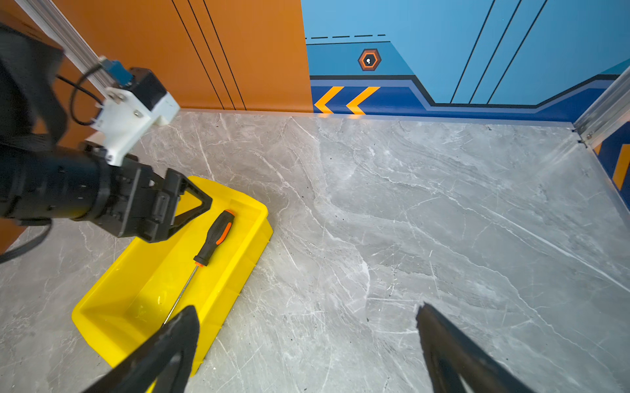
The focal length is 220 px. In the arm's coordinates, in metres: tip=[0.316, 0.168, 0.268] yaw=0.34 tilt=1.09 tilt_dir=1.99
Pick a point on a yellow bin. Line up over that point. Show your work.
Yellow bin: pixel (123, 308)
Where the gripper would land: (333, 343)
Offset right in the picture ≈ -0.330 m
Offset up in the picture ≈ 0.046 m
Picture right, in the arm's axes = (cos(yaw), sin(yaw)) = (cos(0.34), sin(0.34)) = (0.943, 0.333)
Picture up, in the arm's axes = (-sin(yaw), cos(yaw)) = (-0.333, 0.943)
Move = offset right · picture right + offset up · picture up = -0.330 · (0.943, 0.333) + 0.046 · (-0.333, 0.943) = (-0.327, -0.067) m
Target = tip + move = (0.316, 0.168) + (-0.327, -0.067) = (-0.011, 0.101) m
Length of the move = √((-0.327)² + (-0.067)²) = 0.334 m
Already lined up (within 0.02 m)? 0.334 ≥ 0.02, so no
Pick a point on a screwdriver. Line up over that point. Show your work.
Screwdriver: pixel (217, 232)
Where the gripper would land: (333, 343)
Offset right in the picture ≈ -0.188 m
Offset up in the picture ≈ 0.151 m
Picture right, in the arm's axes = (cos(yaw), sin(yaw)) = (cos(0.34), sin(0.34)) = (0.943, 0.333)
Picture up, in the arm's axes = (-sin(yaw), cos(yaw)) = (-0.333, 0.943)
Move = offset right · picture right + offset up · picture up = -0.188 · (0.943, 0.333) + 0.151 · (-0.333, 0.943) = (-0.228, 0.080) m
Target = tip + move = (0.316, 0.168) + (-0.228, 0.080) = (0.088, 0.248) m
Length of the move = √((-0.228)² + 0.080²) = 0.242 m
Already lined up (within 0.02 m)? 0.242 ≥ 0.02, so no
